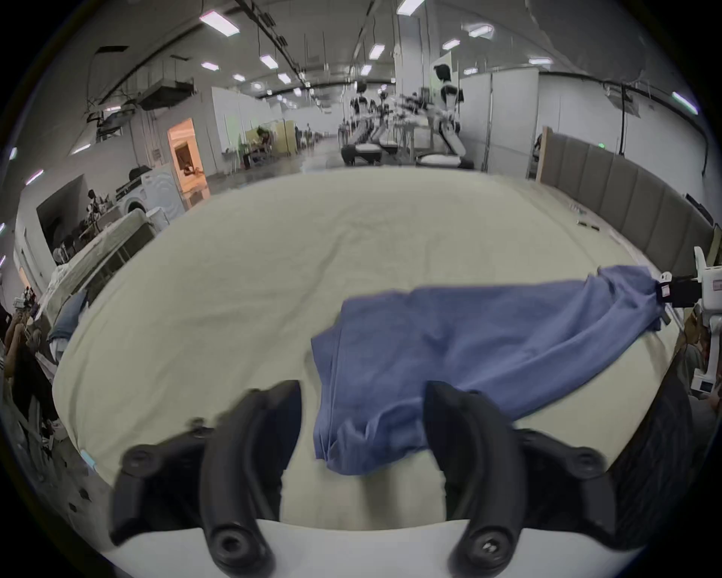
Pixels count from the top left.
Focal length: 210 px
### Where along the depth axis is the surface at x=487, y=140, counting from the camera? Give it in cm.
Roughly 244.3 centimeters

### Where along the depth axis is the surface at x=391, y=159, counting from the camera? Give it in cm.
Roughly 372.1 centimeters

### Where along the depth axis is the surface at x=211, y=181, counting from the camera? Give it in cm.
Roughly 499.3 centimeters

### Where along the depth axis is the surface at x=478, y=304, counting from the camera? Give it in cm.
Roughly 22.1 centimeters

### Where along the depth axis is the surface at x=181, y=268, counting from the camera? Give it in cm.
Roughly 36.1 centimeters

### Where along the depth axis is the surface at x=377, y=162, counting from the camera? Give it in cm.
Roughly 323.3 centimeters

